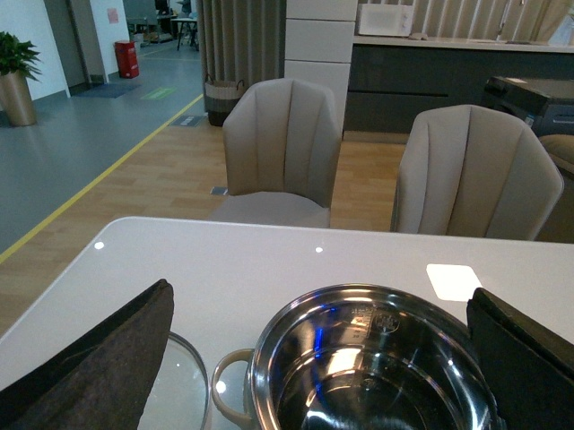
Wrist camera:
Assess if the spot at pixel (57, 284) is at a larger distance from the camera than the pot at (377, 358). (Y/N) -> Y
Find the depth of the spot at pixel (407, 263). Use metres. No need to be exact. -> 0.70 m.
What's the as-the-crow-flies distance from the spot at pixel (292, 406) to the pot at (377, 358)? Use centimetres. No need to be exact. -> It's about 11 cm.
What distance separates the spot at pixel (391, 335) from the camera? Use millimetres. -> Its depth is about 413 mm.
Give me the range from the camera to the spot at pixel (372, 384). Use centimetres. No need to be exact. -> About 42 cm from the camera.
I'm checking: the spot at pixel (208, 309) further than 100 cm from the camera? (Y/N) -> N
